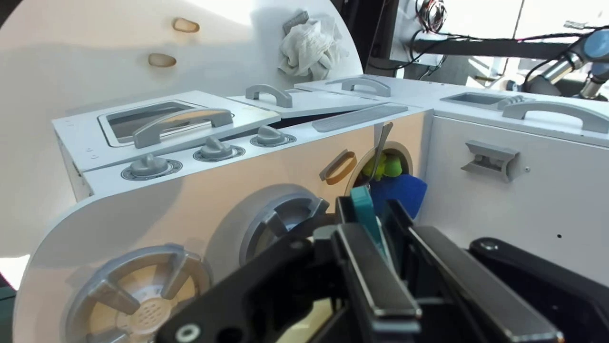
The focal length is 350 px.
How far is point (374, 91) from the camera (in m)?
0.705
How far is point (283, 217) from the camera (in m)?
0.409
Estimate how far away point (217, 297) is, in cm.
8.7
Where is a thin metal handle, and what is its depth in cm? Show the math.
Location: (146, 135)
Endpoints: (133, 137), (228, 110)
Apparent size = sqrt((228 - 133)^2 + (137 - 110)^2) = 99 px
True size ≈ 12.1 cm
Depth = focal length * true size / apparent size = 350 * 12.1 / 99 = 42.8 cm
